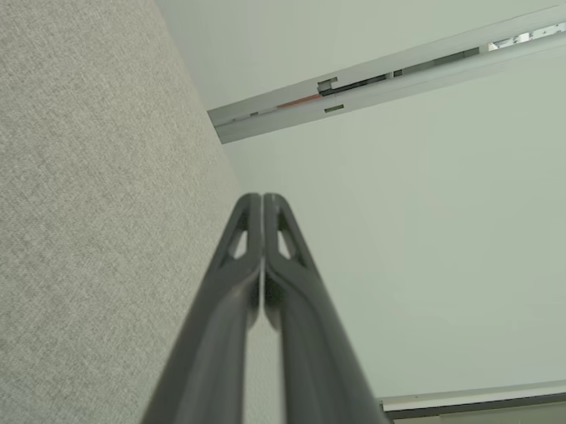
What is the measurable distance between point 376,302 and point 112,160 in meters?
0.886

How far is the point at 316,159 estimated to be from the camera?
79.8 cm

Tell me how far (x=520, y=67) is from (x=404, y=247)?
1.353ft

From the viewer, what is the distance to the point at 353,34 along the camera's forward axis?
659 mm

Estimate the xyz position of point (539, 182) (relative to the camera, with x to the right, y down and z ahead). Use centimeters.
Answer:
(48.4, -5.8, 80.7)

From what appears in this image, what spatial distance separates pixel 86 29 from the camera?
0.241m

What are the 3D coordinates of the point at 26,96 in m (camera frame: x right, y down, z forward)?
(-0.126, -0.057, 0.185)

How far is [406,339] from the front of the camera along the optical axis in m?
1.098

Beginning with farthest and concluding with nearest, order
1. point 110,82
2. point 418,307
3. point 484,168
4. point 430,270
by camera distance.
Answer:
point 418,307, point 430,270, point 484,168, point 110,82

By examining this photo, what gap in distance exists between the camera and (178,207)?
0.312m

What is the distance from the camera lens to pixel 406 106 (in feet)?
2.394

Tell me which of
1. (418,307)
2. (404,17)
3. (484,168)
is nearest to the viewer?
(404,17)

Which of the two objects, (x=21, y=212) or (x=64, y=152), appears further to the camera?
(x=64, y=152)

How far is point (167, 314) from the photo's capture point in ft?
0.886

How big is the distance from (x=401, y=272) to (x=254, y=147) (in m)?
0.449

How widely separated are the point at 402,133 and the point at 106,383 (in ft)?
2.209

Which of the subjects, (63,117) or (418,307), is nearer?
(63,117)

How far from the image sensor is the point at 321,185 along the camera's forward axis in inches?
32.76

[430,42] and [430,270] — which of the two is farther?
[430,270]

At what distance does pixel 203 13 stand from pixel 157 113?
0.420 m

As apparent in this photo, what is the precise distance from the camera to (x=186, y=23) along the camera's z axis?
2.150 feet

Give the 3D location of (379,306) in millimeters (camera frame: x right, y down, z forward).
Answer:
(232, 226, 1029)

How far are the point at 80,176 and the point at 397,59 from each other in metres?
0.605
